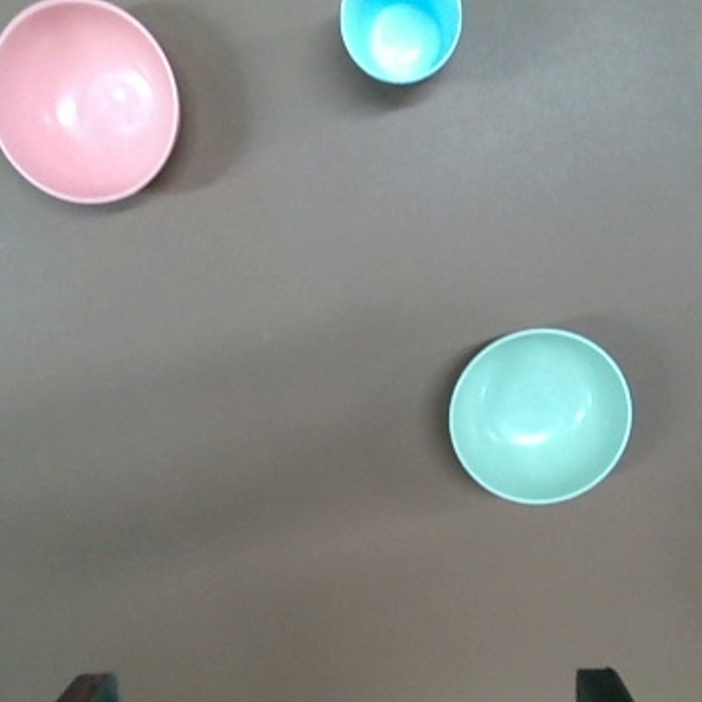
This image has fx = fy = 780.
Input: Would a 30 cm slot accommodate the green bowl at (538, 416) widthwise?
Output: yes
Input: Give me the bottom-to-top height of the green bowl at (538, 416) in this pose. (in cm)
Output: In this pose, the height of the green bowl at (538, 416) is 3.8 cm.
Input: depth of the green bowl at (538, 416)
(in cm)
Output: The camera is separated from the green bowl at (538, 416) by 63.1 cm.
